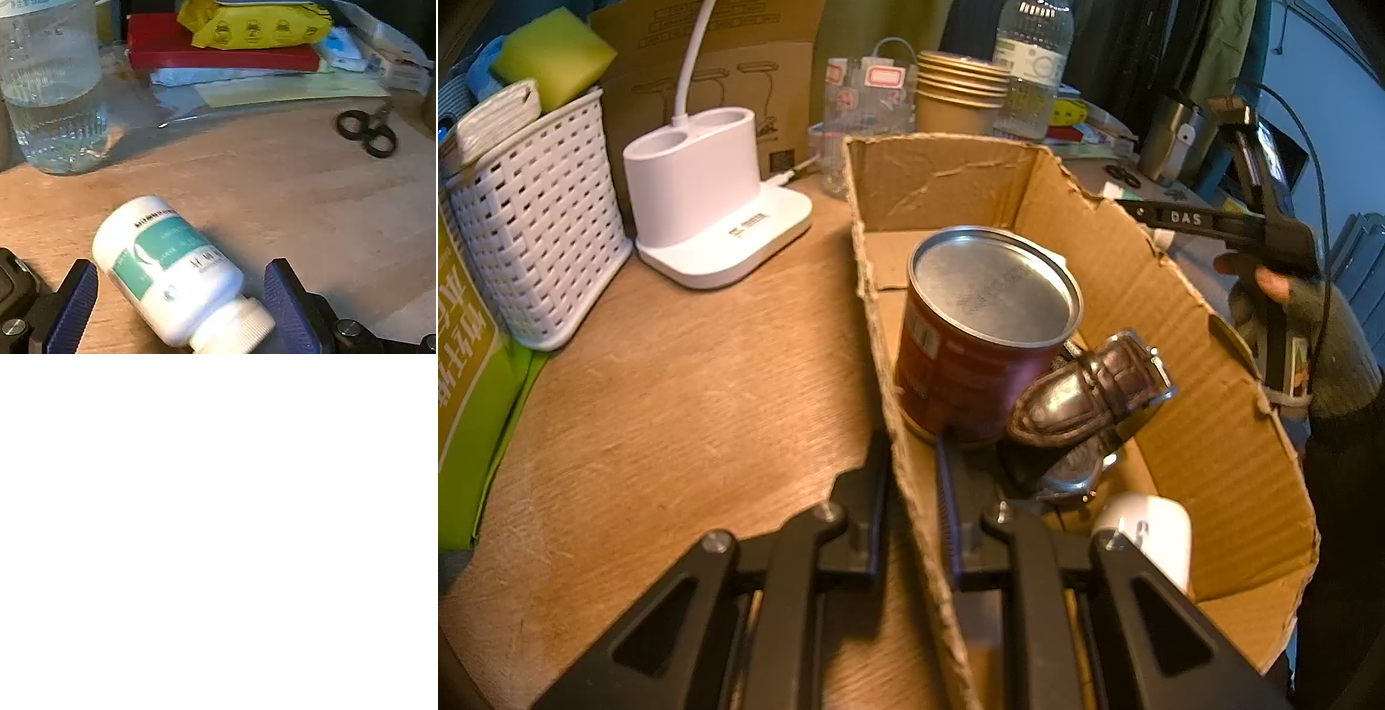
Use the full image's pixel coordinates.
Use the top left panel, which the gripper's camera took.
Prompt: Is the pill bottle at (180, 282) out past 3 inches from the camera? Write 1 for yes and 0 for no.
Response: 1

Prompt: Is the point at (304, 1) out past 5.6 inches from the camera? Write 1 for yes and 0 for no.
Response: 1

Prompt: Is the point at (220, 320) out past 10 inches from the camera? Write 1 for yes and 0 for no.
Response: 0

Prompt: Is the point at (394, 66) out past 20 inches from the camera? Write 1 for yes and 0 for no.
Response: 0

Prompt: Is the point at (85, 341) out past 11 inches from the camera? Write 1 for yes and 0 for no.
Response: 0

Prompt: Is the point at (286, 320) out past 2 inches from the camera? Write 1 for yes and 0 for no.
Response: 1

